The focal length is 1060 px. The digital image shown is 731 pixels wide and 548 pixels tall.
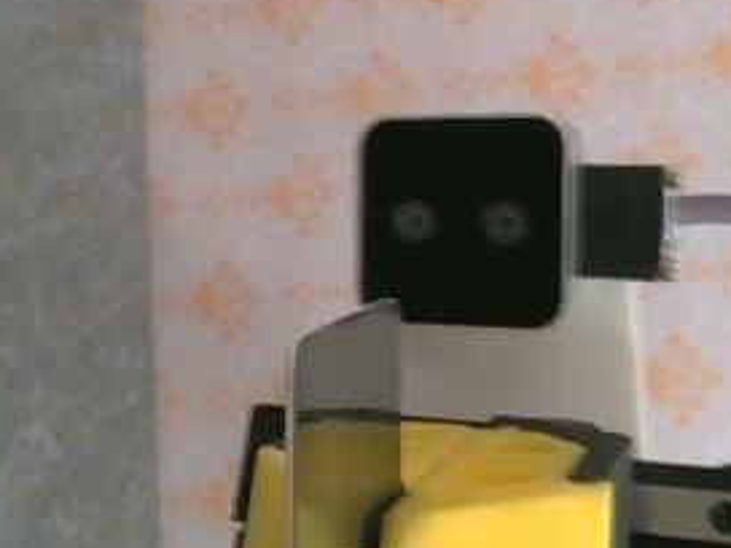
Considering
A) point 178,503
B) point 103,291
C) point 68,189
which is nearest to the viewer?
point 68,189

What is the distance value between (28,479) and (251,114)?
338mm

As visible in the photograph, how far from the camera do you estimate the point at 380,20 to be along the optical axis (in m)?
0.758

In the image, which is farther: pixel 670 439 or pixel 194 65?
pixel 194 65

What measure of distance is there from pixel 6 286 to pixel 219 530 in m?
0.297

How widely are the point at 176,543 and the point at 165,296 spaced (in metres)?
0.175

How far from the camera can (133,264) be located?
68.4 centimetres

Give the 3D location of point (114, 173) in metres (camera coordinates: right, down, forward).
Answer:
(-0.160, -0.064, 0.661)

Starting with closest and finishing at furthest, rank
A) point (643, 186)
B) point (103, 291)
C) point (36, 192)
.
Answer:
point (643, 186), point (36, 192), point (103, 291)

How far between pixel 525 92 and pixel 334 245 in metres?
0.171

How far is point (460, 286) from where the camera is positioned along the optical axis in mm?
208

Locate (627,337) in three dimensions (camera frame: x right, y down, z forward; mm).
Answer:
(50, 12, 206)

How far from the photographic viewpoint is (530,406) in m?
0.207

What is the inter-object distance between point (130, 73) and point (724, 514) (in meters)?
0.575

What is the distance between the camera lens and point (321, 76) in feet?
2.504

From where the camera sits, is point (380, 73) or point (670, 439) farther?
point (380, 73)

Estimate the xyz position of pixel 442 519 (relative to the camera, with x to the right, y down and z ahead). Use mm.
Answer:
(8, 28, 122)

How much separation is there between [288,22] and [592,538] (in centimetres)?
67.8

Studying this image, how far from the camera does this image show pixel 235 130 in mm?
771

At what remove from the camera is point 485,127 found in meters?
0.203

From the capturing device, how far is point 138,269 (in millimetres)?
694

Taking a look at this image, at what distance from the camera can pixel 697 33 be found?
2.364 feet
